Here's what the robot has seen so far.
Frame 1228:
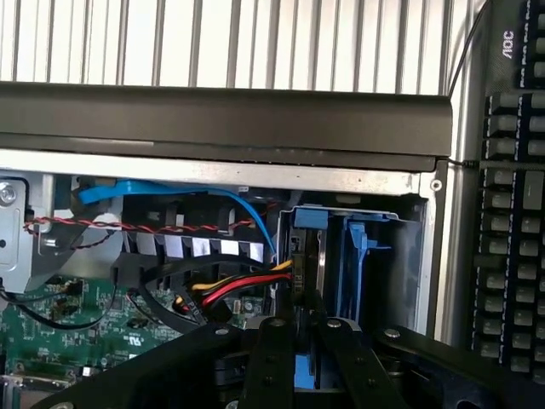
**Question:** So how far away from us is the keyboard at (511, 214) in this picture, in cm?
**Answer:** 27.6

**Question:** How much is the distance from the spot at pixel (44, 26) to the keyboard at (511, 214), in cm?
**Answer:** 49.8

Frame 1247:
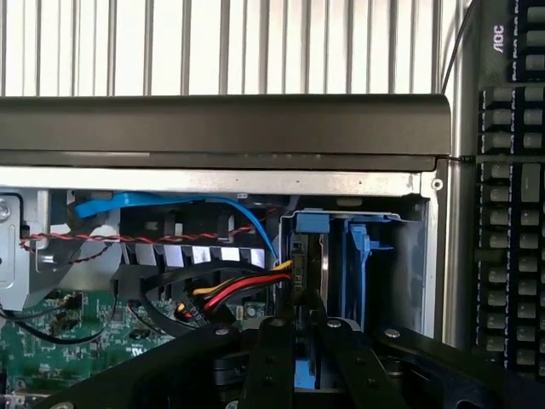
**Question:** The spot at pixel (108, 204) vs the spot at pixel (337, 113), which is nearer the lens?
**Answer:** spot at pixel (337, 113)

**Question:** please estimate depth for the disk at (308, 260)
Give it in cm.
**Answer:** 17.3

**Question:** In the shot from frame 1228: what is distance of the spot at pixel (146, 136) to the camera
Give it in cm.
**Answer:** 16.3

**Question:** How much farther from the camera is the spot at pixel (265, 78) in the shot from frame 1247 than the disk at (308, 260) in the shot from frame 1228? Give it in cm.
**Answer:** 15.8

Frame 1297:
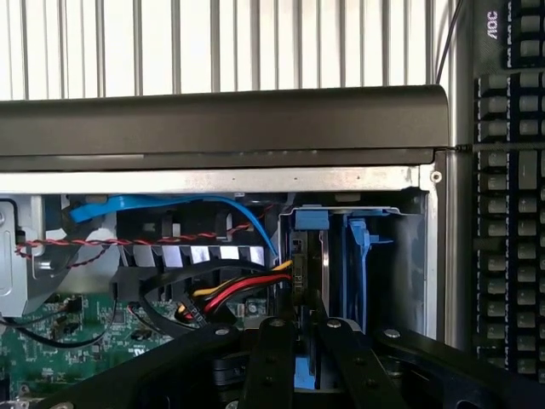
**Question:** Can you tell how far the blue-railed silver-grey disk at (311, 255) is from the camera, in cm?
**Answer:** 17.2

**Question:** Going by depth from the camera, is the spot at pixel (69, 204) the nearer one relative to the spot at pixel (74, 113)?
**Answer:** Nope

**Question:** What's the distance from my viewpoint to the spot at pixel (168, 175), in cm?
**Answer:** 15.8

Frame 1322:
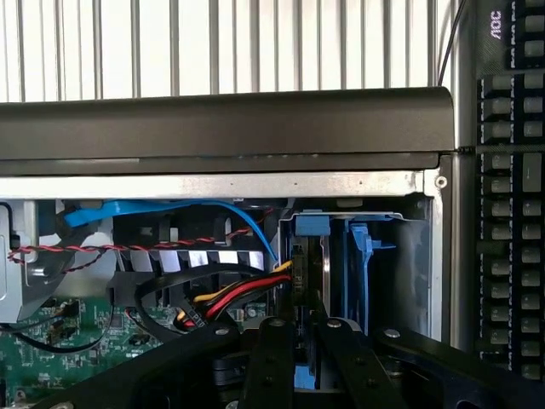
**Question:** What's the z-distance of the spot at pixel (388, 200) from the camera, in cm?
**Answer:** 16.1

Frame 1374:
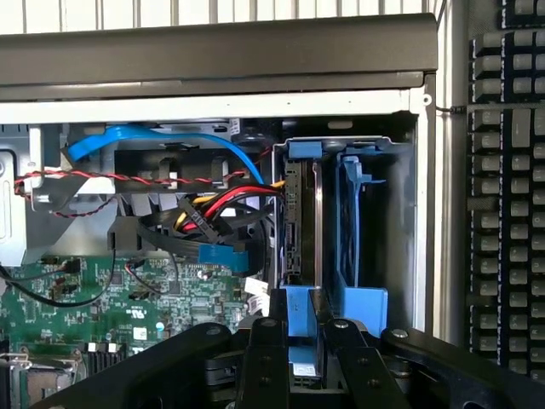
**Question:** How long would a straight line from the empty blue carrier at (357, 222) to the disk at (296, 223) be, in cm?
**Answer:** 4.0

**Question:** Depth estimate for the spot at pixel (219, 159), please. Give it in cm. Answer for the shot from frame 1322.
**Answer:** 15.0

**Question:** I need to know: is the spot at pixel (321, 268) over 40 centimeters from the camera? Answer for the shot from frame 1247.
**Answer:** Nope

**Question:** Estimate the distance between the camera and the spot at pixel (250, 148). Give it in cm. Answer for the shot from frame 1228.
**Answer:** 15.8

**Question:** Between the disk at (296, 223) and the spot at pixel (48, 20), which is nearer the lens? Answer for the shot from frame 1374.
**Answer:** disk at (296, 223)

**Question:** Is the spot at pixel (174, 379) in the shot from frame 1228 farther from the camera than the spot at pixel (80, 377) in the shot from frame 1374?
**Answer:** Nope

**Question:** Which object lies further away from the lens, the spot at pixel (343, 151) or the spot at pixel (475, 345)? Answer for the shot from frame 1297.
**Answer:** spot at pixel (475, 345)

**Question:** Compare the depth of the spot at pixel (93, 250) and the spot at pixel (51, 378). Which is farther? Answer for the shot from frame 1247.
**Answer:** spot at pixel (51, 378)

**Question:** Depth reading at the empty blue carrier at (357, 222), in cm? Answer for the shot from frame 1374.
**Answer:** 19.2

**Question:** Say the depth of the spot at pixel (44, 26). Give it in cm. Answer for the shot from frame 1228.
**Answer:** 36.0

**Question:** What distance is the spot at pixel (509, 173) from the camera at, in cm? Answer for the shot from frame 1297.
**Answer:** 27.5

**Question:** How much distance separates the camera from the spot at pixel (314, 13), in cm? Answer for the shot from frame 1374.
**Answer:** 32.5

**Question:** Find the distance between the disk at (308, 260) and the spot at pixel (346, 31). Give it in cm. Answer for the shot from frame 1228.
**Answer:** 25.8

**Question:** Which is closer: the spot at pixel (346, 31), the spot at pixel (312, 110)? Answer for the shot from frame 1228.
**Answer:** spot at pixel (312, 110)

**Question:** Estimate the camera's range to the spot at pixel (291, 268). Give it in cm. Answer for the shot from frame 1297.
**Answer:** 17.3

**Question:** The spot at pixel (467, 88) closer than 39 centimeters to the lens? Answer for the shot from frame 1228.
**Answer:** Yep

